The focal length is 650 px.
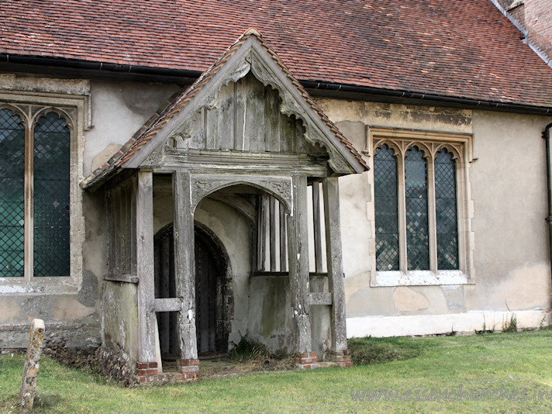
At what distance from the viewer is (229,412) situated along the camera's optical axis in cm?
623

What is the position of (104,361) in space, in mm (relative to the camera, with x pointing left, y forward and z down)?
(2482, 9354, 2235)

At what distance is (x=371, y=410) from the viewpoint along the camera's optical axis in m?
6.35

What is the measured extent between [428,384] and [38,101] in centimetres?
709

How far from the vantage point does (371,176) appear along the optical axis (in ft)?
39.7

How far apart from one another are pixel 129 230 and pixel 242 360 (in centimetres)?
295

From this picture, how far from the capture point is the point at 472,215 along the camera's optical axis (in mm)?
12799

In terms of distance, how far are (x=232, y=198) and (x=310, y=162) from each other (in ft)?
8.06

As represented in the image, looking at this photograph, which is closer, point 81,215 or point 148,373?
point 148,373

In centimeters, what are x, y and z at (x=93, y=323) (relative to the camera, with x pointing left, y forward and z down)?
(281, 998, 180)

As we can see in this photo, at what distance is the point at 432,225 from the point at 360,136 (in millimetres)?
2309

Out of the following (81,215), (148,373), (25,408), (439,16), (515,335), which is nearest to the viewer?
(25,408)

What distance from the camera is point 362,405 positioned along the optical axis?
651 cm

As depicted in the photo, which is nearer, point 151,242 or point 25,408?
point 25,408

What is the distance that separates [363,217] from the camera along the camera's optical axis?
11.9 meters

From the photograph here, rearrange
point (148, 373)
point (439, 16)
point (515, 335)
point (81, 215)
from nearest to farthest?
1. point (148, 373)
2. point (81, 215)
3. point (515, 335)
4. point (439, 16)

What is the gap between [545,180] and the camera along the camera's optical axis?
528 inches

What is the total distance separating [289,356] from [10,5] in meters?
7.20

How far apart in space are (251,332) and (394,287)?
113 inches

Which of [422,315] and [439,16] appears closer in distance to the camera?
[422,315]

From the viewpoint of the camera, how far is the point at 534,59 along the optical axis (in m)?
14.5

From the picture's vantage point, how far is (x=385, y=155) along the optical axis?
12.5m

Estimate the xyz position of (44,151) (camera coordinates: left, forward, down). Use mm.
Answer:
(3662, 10235, -877)
